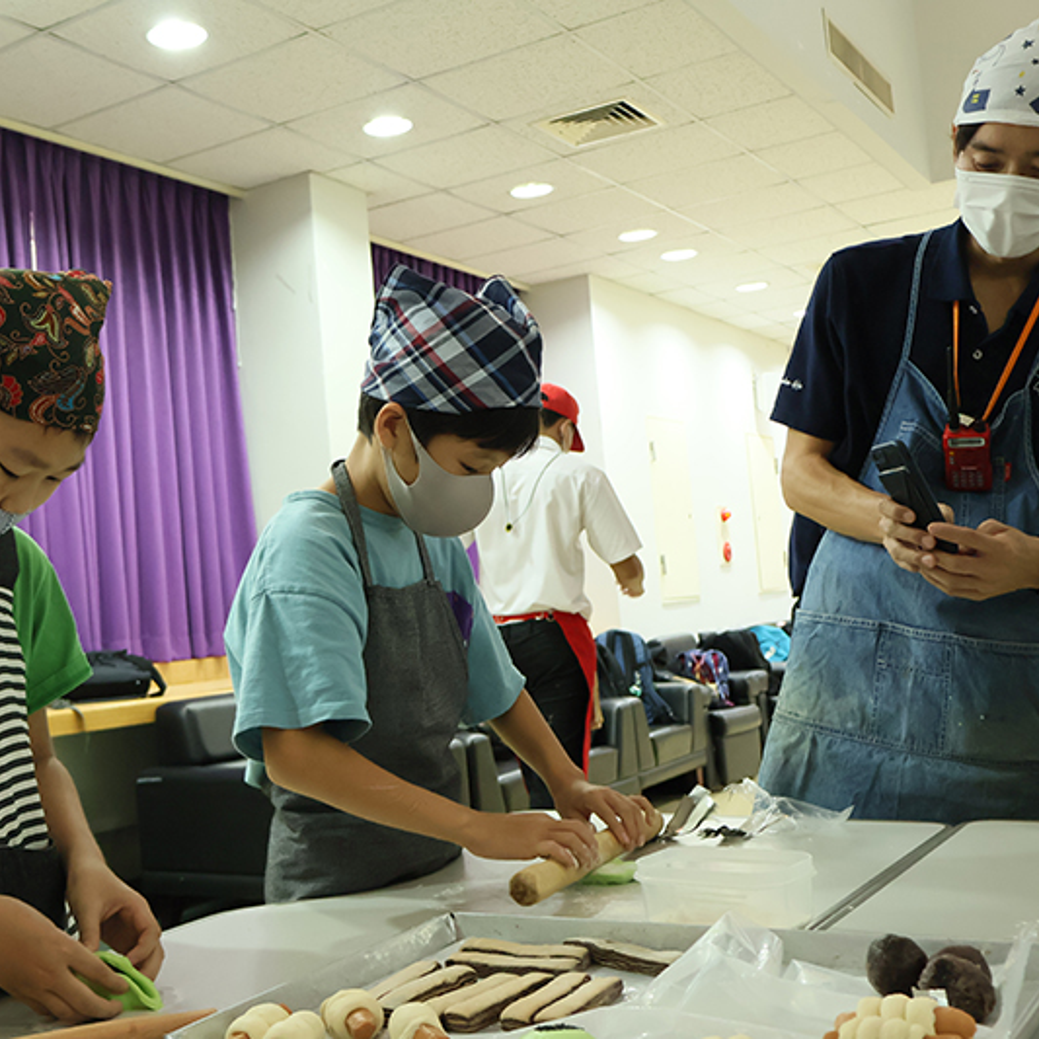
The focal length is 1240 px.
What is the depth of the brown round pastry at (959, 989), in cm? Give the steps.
Opposite edges: (926, 964), (995, 1003)
Actual span ≈ 5.1 cm
Span in the image = √((995 - 926)² + (1003 - 964)²) = 79 px
Distance from the camera = focal length × actual span / span in the image = 1240 × 5.1 / 79 = 80.1 cm
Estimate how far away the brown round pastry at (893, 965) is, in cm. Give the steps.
Opposite edges: (890, 933), (890, 994)
Actual span ≈ 4.1 cm
Span in the image = 994 - 933 = 61 px
Distance from the camera = focal length × actual span / span in the image = 1240 × 4.1 / 61 = 83.3 cm
